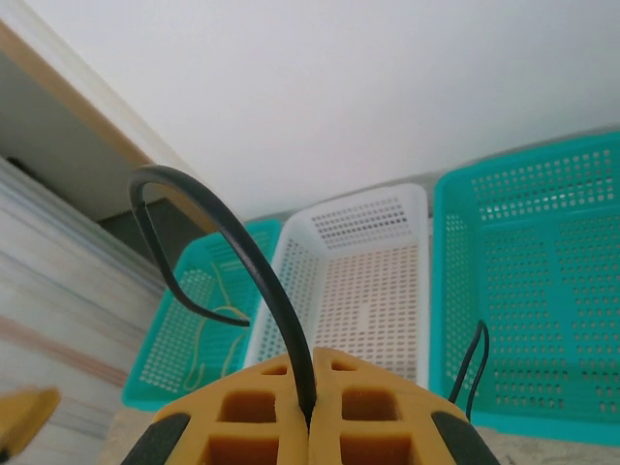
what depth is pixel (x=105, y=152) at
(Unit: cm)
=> That's 297.5 cm.
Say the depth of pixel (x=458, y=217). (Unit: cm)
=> The camera is 57.3 cm from pixel (x=458, y=217).
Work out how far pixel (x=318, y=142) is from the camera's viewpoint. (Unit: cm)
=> Approximately 65.4 cm.
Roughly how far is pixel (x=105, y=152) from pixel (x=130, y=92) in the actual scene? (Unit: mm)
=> Roughly 2683 mm.
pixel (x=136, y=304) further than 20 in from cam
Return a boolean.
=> True
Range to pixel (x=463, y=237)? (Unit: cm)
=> Depth: 56.7 cm.
